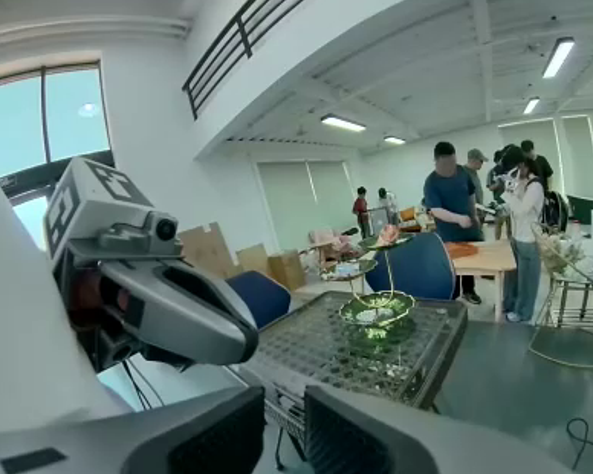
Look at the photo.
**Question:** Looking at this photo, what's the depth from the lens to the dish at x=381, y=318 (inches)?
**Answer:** 25.7 in.

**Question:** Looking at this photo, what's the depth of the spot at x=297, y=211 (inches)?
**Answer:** 203.6 in.

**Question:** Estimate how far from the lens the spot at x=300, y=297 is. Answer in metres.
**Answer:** 3.570 m.

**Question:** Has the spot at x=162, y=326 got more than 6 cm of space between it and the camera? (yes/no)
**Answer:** Yes.

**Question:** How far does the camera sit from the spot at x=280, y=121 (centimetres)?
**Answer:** 392.7 cm.

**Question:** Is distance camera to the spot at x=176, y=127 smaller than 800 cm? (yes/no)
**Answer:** Yes.

